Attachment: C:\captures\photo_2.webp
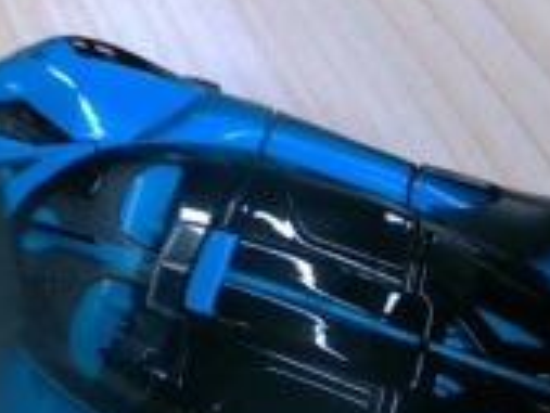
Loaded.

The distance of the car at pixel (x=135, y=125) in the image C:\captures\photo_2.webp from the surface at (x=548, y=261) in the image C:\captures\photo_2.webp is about 6.6 centimetres.
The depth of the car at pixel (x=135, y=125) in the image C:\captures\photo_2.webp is 11.2 centimetres.
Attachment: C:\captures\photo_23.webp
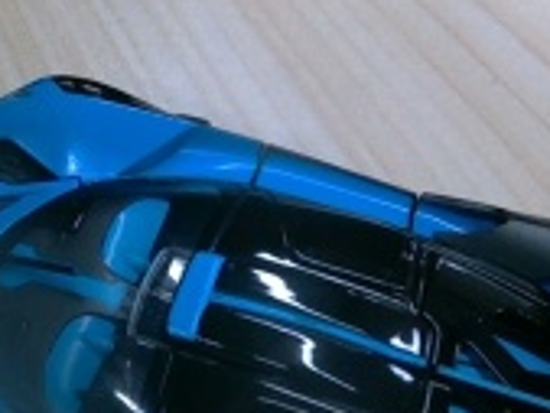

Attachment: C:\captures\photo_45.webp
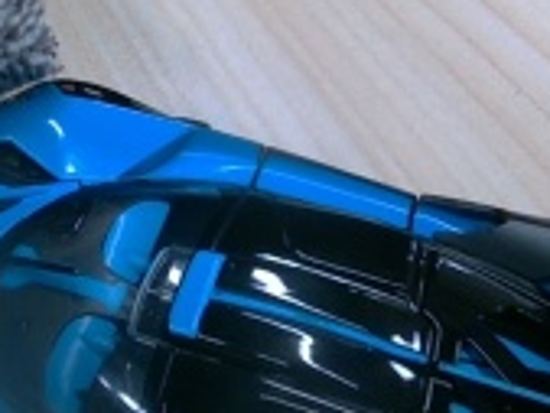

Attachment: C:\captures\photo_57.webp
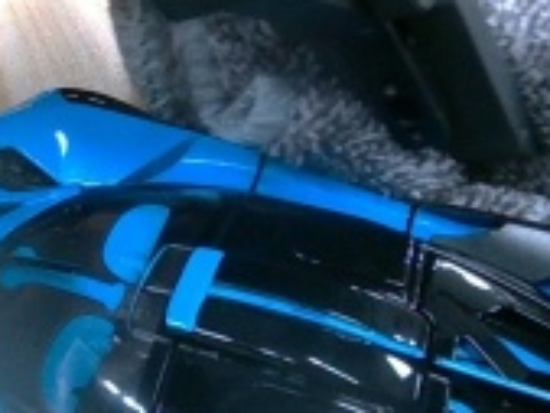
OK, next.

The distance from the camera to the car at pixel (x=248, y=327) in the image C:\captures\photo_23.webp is 7.9 centimetres.
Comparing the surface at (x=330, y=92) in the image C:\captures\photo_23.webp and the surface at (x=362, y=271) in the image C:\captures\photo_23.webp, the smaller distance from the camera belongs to the surface at (x=362, y=271) in the image C:\captures\photo_23.webp.
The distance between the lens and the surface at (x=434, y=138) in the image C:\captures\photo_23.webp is 14.2 centimetres.
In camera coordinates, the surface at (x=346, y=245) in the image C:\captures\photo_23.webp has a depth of 8.6 centimetres.
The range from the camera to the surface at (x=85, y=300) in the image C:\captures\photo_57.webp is 9.2 centimetres.
